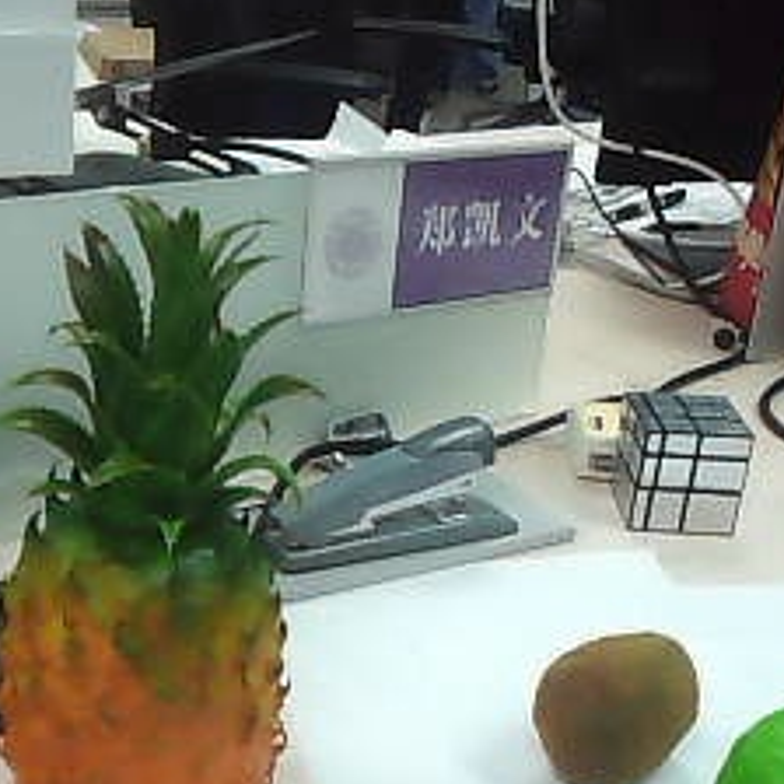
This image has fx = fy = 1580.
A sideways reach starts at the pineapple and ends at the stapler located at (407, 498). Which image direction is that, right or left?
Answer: right
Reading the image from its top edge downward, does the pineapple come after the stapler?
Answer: yes
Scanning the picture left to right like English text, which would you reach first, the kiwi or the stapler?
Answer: the stapler
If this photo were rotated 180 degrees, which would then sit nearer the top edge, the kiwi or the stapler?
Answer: the kiwi
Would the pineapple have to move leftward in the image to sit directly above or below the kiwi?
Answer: no
